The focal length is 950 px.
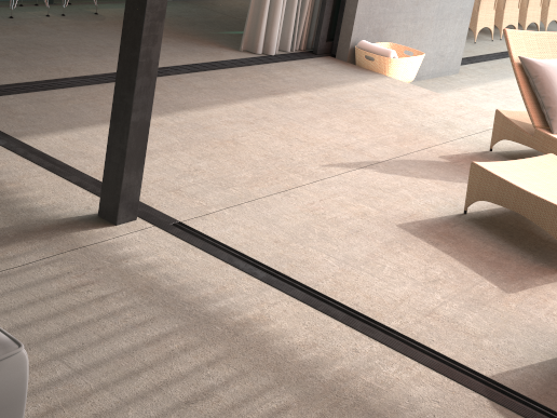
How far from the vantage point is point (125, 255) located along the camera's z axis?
13.3 ft

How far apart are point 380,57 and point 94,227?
14.0ft

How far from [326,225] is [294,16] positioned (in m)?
3.63

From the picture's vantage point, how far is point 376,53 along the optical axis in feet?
26.2

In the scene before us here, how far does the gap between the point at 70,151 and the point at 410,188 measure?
188 centimetres

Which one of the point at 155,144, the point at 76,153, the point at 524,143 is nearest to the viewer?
the point at 76,153

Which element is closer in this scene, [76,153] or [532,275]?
[532,275]

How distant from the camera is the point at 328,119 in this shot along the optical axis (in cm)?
646

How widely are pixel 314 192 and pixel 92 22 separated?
3.59m

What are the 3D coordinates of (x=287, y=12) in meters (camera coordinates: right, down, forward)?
(0.07, -1.65, 7.94)

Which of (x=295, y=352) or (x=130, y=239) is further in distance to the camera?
(x=130, y=239)

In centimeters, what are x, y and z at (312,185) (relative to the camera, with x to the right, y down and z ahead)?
(19, -13, 522)

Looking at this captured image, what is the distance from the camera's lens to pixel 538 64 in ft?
20.0

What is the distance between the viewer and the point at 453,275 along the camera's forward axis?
4.41 metres

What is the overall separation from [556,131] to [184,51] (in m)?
3.04

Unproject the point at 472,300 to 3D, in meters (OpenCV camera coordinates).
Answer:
(0.85, 0.40, 4.20)

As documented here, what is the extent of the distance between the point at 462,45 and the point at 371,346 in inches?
264

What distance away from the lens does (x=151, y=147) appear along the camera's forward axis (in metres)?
5.37

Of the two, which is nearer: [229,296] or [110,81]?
[229,296]

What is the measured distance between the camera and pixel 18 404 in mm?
2611

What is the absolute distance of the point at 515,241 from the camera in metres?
4.93

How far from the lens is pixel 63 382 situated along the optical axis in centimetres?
316

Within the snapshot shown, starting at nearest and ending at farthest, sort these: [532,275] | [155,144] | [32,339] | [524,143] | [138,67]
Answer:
[32,339] < [138,67] < [532,275] < [155,144] < [524,143]
